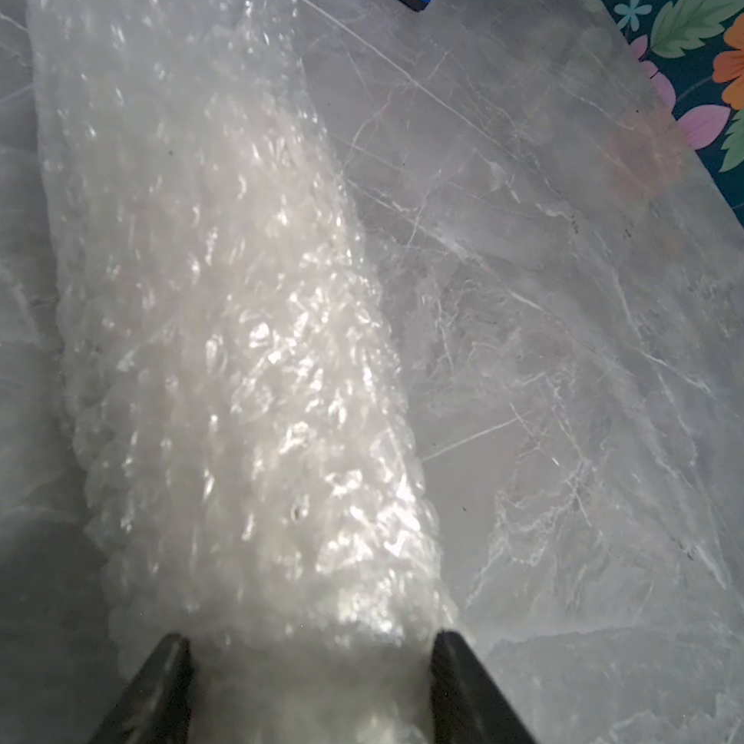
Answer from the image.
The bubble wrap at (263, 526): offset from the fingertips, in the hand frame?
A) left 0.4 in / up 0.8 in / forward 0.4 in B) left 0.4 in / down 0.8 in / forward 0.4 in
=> A)
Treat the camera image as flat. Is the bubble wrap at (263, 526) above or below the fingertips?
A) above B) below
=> A)
